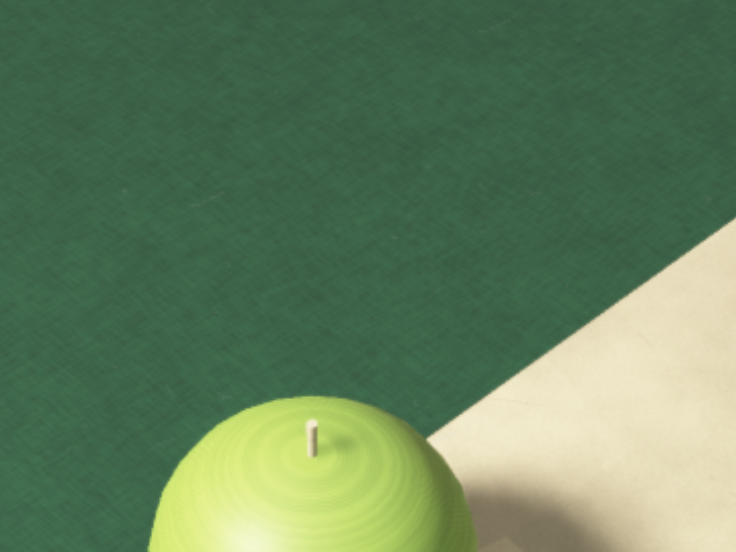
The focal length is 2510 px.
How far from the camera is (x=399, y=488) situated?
1.929 feet

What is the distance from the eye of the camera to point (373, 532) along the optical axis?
57.9cm

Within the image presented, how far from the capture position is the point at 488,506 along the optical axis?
67.7 centimetres

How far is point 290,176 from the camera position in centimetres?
203.3

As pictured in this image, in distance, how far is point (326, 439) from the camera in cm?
59.3
